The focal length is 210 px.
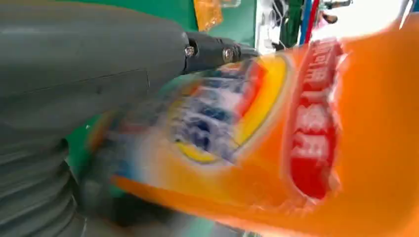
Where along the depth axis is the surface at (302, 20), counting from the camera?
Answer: about 1.94 metres
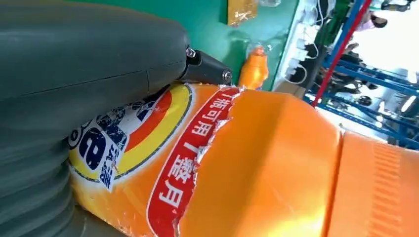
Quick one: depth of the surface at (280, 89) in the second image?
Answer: about 0.94 metres
